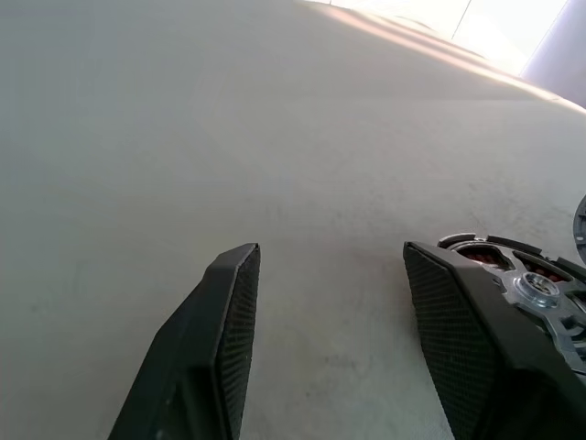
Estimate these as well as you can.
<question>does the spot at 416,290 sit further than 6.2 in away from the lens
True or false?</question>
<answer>False</answer>
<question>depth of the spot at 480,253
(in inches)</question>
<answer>Roughly 6.0 in from the viewpoint.</answer>
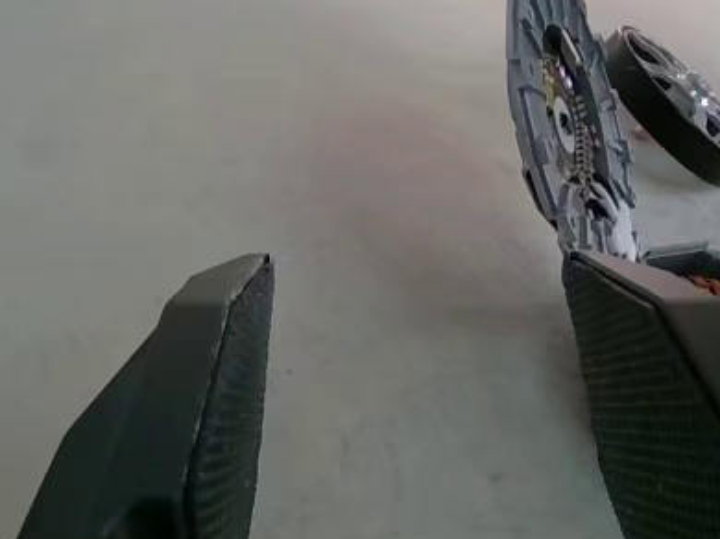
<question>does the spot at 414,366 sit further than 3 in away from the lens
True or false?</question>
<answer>True</answer>
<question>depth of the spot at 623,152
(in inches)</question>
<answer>Roughly 9.0 in from the viewpoint.</answer>
